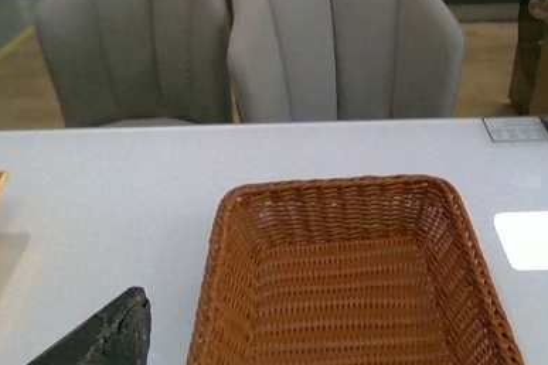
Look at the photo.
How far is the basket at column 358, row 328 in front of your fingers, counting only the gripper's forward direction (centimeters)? 29.9 cm
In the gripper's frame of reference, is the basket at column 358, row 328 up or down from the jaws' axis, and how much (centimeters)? down 30.5 cm
